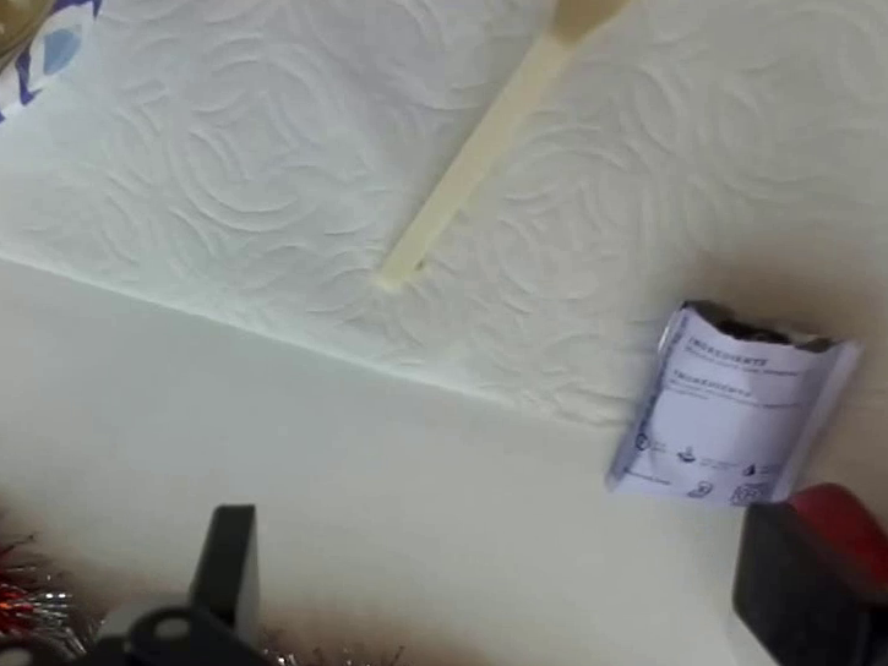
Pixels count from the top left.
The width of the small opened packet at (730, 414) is 5.8 cm.
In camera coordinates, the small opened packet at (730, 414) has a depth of 28.6 cm.
